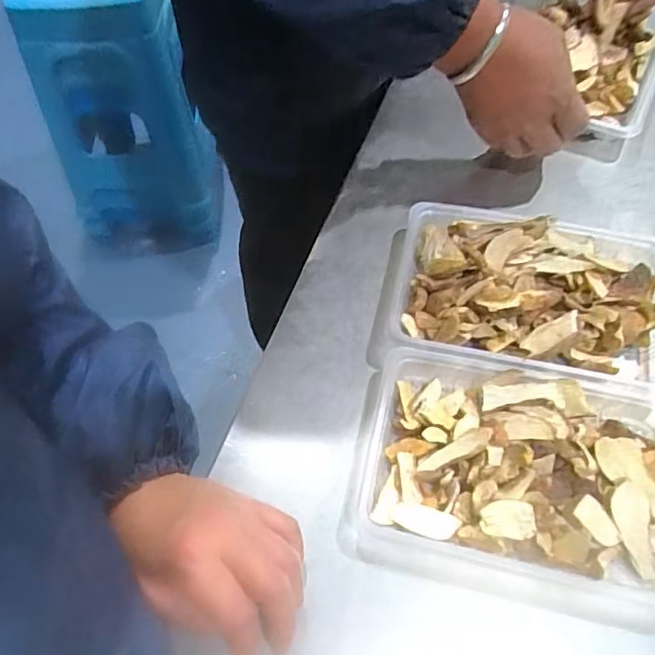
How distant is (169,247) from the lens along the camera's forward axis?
139.4 centimetres

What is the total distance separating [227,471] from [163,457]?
57 mm

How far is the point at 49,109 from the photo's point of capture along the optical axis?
47.24 inches

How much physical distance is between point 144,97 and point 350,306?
91.2 centimetres

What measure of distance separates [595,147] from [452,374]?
298 millimetres

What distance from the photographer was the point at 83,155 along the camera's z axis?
4.161 ft

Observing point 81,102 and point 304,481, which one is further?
point 81,102

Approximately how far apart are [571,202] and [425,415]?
0.879 ft

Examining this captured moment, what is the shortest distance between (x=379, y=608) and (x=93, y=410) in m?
0.23

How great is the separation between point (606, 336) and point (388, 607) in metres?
0.25

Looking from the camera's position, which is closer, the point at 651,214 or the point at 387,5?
the point at 387,5

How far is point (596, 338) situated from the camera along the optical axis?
43.0 cm

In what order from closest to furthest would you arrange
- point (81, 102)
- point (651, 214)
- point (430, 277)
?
point (430, 277) < point (651, 214) < point (81, 102)

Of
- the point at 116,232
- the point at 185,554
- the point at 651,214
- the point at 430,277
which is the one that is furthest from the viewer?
the point at 116,232

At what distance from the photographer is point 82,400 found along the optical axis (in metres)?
0.34

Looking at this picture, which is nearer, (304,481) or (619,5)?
(304,481)

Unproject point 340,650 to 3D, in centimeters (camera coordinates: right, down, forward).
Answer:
(0.9, 20.7, 34.0)

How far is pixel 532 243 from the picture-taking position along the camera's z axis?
46.9cm

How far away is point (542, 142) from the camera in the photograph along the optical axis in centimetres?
50.2

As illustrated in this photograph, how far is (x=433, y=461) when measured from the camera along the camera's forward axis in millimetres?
374

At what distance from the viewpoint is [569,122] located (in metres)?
0.49

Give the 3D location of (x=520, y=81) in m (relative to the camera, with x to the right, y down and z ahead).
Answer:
(0.151, -0.194, 0.473)

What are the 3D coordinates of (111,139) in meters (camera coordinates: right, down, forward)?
(-0.480, -0.415, 1.235)
